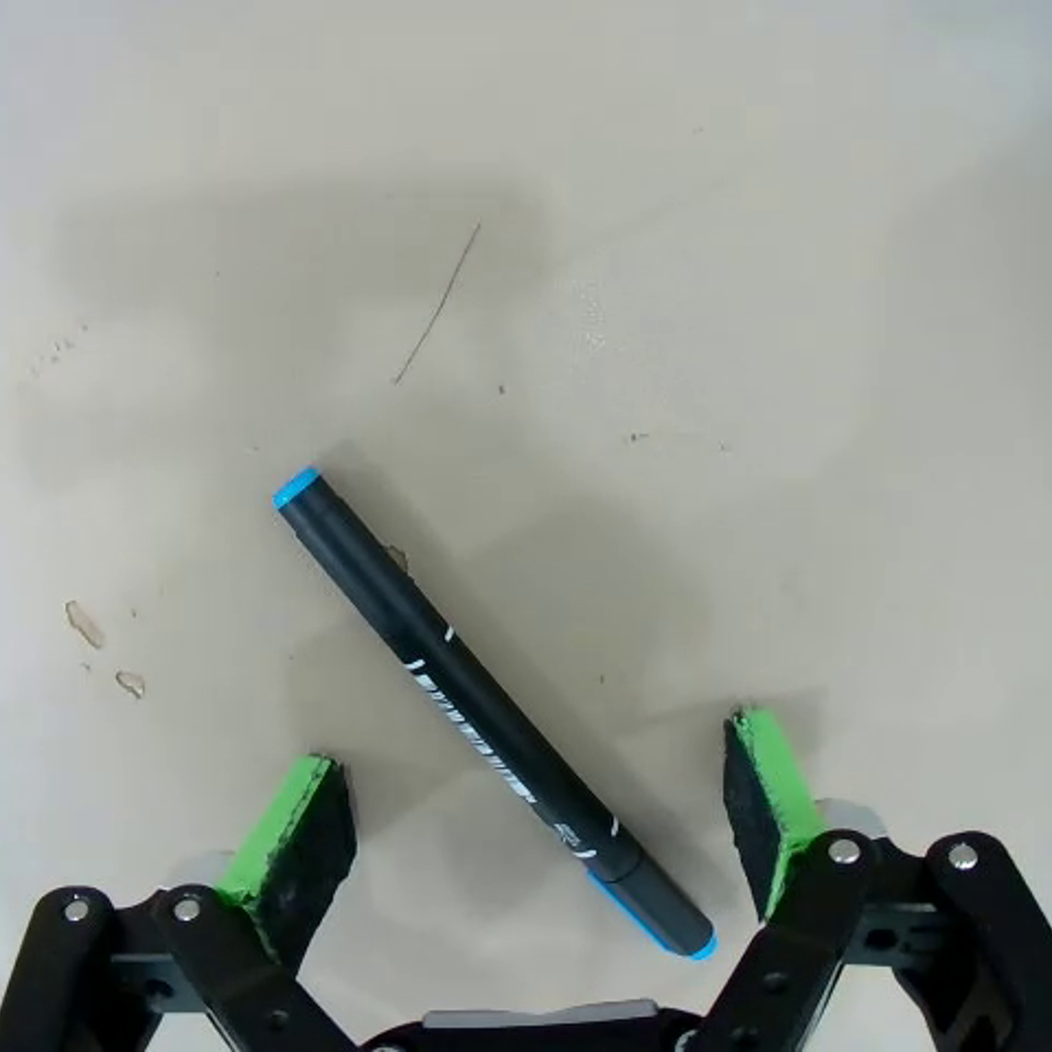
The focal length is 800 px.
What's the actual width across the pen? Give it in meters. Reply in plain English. roughly 0.010 m
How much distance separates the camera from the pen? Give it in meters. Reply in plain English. About 0.134 m.
